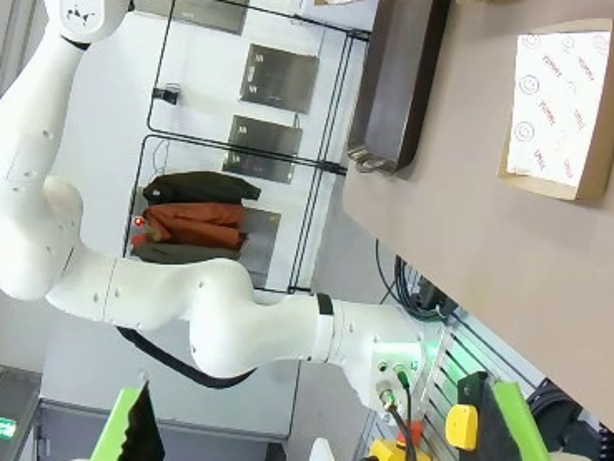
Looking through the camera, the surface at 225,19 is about 4.2 m away.
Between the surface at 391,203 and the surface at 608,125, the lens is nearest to the surface at 608,125.
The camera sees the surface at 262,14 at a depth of 4.2 m.
